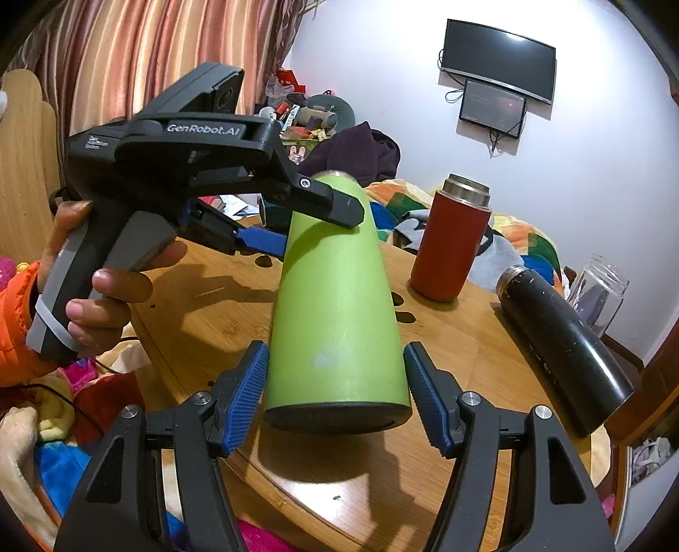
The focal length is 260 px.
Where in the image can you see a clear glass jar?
(603, 288)

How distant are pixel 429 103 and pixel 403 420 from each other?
6.267 ft

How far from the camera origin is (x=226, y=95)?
0.436 ft

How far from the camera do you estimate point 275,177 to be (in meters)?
0.11

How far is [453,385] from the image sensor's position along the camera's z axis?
82 millimetres

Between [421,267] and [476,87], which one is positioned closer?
[421,267]

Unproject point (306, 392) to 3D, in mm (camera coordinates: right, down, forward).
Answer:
(-10, 39, 87)

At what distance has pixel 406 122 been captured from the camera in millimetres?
1550

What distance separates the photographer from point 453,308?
263 mm

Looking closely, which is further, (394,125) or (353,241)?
(394,125)

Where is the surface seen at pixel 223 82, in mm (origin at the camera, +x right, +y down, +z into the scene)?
(-68, -123, 116)

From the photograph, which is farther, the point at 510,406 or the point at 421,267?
the point at 421,267

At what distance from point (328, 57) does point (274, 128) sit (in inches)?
91.47

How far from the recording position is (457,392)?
0.08 m

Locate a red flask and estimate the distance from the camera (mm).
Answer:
[453, 238], 230 mm

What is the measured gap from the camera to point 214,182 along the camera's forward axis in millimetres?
109

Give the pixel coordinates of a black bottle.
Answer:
(564, 348)

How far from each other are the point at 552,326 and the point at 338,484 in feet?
0.75

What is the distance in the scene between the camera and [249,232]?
0.20 meters

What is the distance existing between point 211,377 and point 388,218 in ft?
2.41
